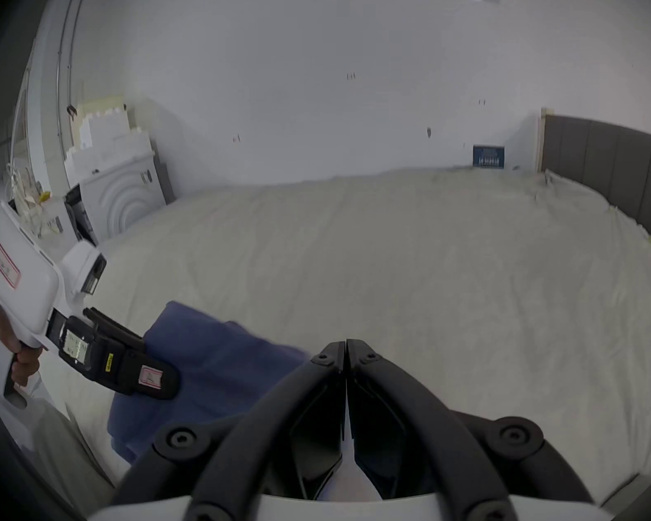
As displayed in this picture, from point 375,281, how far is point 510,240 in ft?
0.987

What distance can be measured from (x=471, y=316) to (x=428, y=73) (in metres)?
1.043

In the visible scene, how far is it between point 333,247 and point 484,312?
0.998ft

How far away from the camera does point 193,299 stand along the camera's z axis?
39.4 centimetres

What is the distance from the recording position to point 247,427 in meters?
0.051

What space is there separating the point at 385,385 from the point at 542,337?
296mm

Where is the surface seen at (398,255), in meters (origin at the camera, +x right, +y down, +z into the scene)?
(0.132, -0.008, 0.410)

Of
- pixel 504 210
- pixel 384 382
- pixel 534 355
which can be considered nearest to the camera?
pixel 384 382

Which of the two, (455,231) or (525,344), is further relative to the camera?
(455,231)

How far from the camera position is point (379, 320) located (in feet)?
0.990

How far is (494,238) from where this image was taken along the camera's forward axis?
39.1 cm

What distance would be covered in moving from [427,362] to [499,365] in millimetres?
88

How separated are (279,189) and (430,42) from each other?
967mm

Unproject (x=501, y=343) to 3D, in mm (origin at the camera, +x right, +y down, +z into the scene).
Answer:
(213, 109, 223)

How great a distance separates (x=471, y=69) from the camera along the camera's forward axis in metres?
0.662

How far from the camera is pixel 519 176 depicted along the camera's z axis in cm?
67.8

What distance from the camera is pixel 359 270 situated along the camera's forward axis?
1.296 ft

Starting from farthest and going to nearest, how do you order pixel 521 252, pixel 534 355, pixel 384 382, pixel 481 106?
1. pixel 481 106
2. pixel 521 252
3. pixel 534 355
4. pixel 384 382

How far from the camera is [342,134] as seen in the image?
985 millimetres

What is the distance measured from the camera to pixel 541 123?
0.643 meters

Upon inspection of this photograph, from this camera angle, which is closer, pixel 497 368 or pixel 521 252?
pixel 497 368

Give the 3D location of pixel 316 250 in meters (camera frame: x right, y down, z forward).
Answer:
(-0.019, -0.019, 0.469)

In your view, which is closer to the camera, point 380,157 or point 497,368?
point 497,368
